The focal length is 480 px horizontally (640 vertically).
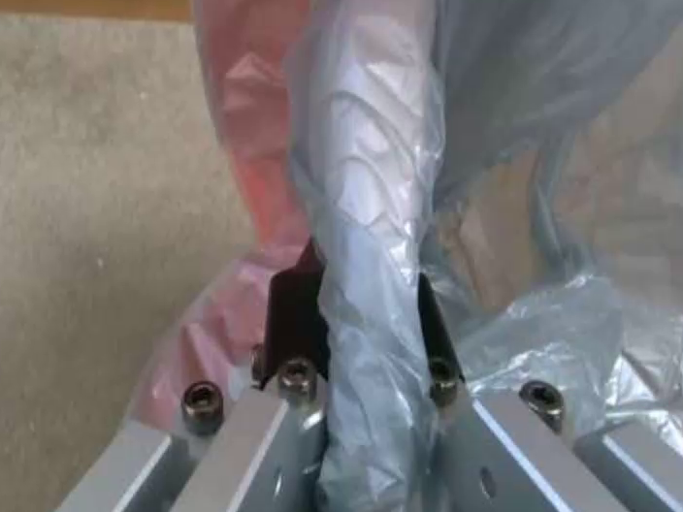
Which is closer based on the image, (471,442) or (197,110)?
(471,442)

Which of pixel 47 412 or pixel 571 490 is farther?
pixel 47 412

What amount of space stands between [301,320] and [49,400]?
271 millimetres

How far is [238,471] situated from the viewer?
75mm

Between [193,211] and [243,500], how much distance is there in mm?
321

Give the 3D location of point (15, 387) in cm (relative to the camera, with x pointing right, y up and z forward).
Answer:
(-21.7, -6.6, 29.7)

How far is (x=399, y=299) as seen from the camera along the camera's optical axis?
102 millimetres

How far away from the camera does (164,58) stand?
398mm

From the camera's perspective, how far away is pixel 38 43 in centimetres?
36.6

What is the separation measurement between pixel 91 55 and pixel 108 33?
0.072 ft

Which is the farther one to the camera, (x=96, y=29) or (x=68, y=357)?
(x=96, y=29)

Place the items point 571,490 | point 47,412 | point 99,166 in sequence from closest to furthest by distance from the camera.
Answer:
1. point 571,490
2. point 47,412
3. point 99,166

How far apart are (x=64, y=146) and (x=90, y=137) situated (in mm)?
20

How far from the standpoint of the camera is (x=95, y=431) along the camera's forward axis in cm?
30.6

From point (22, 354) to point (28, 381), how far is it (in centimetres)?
1.5

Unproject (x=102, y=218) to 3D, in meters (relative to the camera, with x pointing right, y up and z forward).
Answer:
(-0.181, 0.021, 0.346)

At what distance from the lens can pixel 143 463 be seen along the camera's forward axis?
7.8 cm

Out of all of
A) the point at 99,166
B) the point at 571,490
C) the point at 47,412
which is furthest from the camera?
the point at 99,166

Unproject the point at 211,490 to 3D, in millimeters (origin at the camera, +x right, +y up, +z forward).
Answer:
(-20, -27, 71)

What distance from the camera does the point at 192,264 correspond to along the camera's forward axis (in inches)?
14.16

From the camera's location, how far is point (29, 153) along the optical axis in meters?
0.34

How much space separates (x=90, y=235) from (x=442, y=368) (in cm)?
31.6

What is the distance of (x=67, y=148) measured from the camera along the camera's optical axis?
351mm
